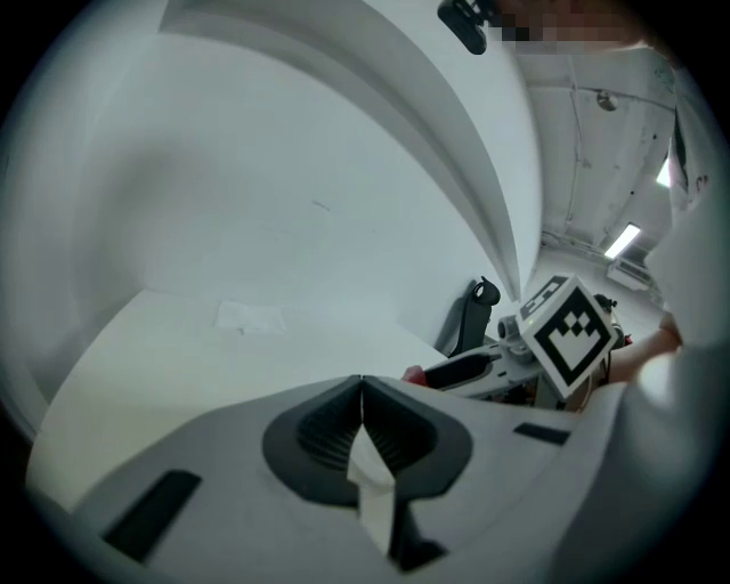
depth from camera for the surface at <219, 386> 160 mm
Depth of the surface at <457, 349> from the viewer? 957 mm
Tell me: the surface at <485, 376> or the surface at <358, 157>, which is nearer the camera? The surface at <485, 376>
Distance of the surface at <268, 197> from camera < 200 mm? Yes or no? No
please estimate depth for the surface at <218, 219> 263 mm
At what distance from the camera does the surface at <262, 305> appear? 379 mm
